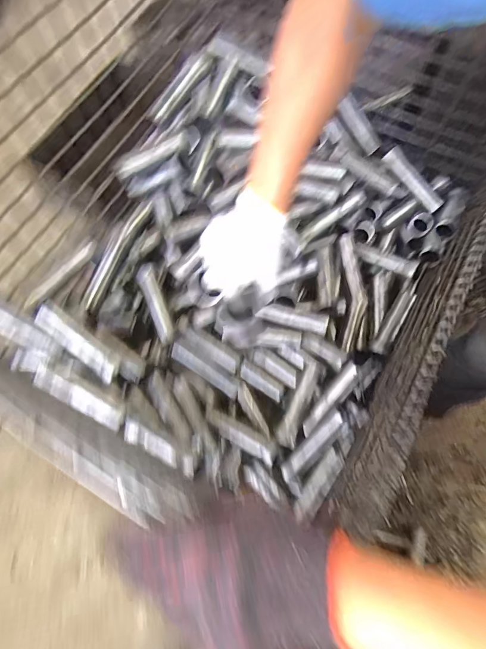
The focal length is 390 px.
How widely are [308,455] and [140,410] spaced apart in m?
0.384

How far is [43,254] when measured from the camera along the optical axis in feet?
2.656

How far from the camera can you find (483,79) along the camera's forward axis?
0.795 m

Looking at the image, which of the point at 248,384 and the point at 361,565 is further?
the point at 248,384

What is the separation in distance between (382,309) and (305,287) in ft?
0.759

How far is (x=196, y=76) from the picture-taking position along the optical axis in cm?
94.3

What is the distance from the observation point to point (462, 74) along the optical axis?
0.811m

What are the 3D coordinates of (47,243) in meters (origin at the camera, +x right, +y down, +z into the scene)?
(-0.401, -0.167, 0.807)

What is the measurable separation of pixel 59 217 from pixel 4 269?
14.9 centimetres

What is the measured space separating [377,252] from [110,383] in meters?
0.738

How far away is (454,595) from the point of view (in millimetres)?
227

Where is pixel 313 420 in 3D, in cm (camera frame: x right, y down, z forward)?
(16.3, 22.2, 91.1)

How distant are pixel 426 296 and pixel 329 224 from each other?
29.6 cm

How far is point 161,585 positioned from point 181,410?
23.83 inches

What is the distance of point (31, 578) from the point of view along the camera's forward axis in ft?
3.377

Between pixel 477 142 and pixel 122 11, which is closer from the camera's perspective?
pixel 122 11

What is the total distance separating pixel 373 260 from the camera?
3.401 ft

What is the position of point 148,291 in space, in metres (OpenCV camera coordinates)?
(-0.213, -0.073, 0.882)

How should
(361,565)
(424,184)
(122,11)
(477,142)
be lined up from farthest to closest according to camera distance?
(424,184) > (477,142) > (122,11) > (361,565)

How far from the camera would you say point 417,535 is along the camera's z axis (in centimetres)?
99.6

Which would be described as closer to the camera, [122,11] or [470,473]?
[122,11]

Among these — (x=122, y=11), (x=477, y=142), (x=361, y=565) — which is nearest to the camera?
(x=361, y=565)

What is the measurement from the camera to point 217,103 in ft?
3.008
